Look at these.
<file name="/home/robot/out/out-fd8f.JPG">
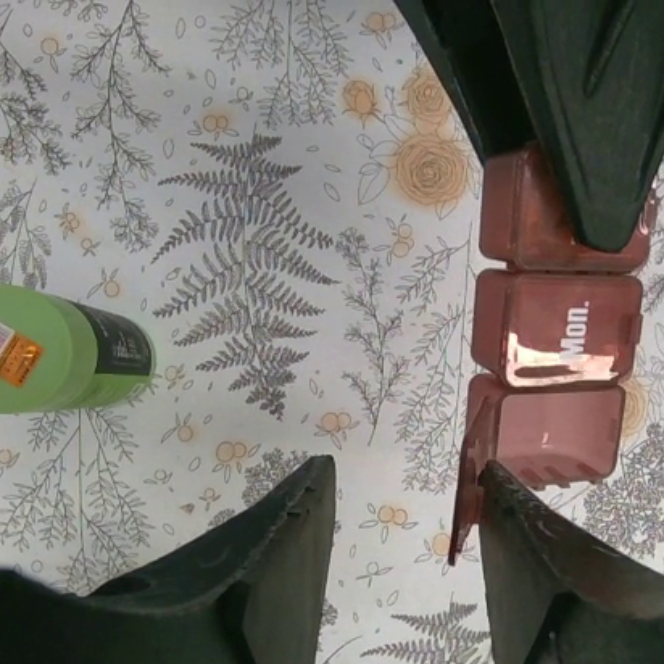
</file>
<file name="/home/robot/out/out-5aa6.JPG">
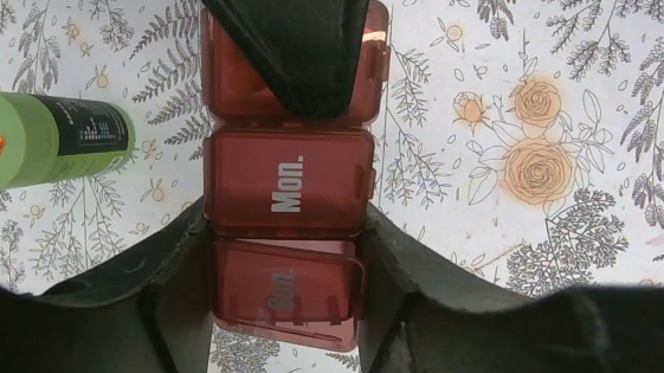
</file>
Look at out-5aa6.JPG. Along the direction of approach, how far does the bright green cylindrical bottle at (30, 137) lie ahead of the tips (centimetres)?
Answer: Approximately 6.1 cm.
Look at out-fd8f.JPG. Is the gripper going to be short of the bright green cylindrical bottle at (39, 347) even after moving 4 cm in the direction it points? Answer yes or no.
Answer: Yes.
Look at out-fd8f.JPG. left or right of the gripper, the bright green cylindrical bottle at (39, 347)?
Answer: Left.
